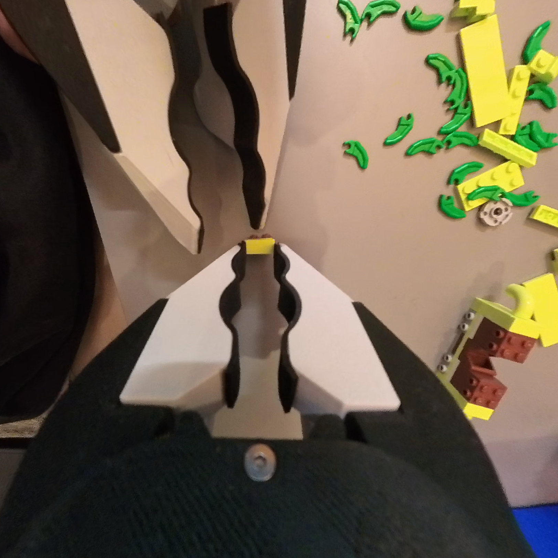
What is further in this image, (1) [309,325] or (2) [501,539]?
(1) [309,325]

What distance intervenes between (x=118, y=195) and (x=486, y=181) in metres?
0.218

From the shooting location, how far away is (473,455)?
0.192ft

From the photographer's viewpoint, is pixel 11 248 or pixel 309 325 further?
pixel 11 248

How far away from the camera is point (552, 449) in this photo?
0.223 meters

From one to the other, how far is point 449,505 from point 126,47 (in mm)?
128

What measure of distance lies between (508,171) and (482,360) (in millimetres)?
113

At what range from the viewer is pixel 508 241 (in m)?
0.178

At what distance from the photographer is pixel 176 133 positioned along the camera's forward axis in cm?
15.7

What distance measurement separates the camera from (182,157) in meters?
0.104

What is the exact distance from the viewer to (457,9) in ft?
0.452

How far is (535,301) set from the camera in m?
0.186

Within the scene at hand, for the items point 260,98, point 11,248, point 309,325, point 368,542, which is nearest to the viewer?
point 368,542

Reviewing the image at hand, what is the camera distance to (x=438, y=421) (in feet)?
0.209

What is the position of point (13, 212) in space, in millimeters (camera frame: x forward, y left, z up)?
(139, 144, 36)

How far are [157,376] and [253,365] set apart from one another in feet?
0.461

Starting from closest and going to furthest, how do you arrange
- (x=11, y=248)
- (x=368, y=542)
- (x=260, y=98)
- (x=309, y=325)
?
(x=368, y=542) → (x=309, y=325) → (x=260, y=98) → (x=11, y=248)

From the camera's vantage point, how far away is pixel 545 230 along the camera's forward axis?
176 mm

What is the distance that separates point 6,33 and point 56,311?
14.2 centimetres

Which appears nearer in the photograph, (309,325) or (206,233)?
(309,325)

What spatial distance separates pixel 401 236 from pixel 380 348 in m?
0.117

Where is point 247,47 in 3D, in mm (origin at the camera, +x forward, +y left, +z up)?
(96, 12, 83)

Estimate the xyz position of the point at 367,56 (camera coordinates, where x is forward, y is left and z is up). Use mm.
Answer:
(148, -46, 119)
